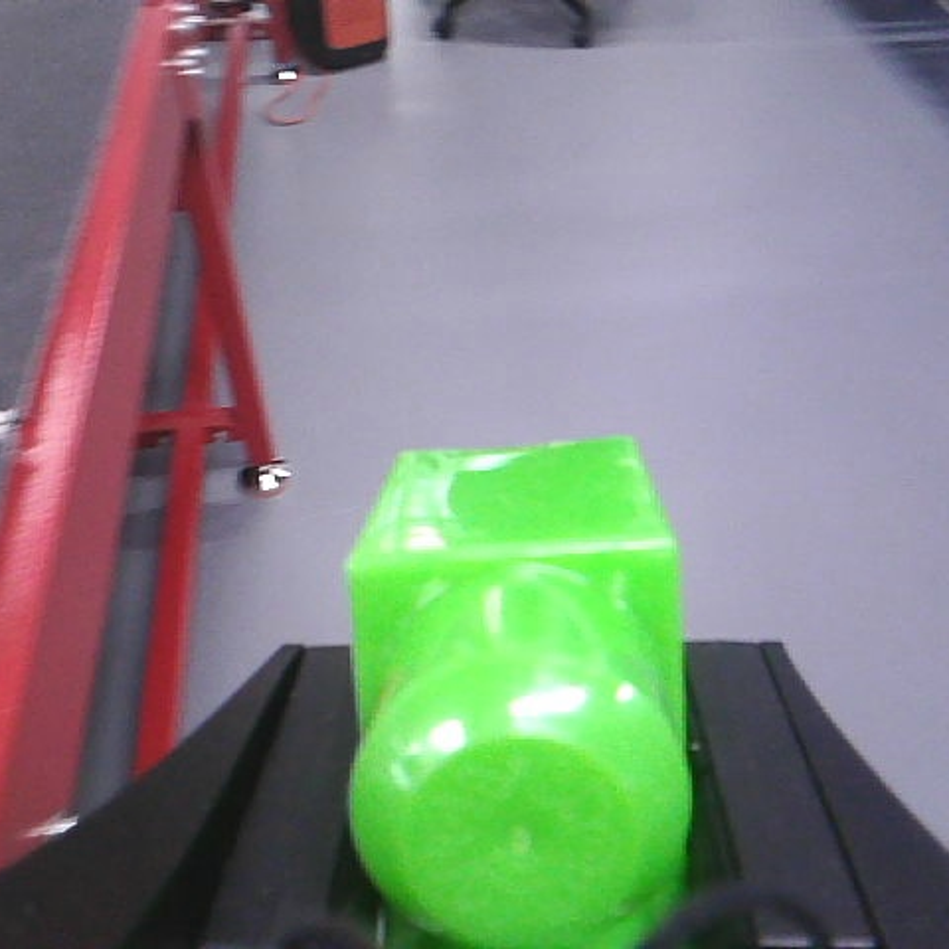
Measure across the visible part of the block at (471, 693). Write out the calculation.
Real size: about 3.3 cm
Opposite edges: (356, 693), (685, 693)
Size in pixels = 685 - 356 = 329 px
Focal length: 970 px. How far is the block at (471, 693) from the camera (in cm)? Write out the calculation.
Distance from the camera = focal length * real size / size in pixels = 970 * 3.3 / 329 = 9.7 cm
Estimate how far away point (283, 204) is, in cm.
221.8
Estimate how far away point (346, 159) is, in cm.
235.5
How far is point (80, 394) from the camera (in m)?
0.639
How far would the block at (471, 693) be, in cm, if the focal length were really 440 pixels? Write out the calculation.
Distance from the camera = focal length * real size / size in pixels = 440 * 3.3 / 329 = 4.4 cm
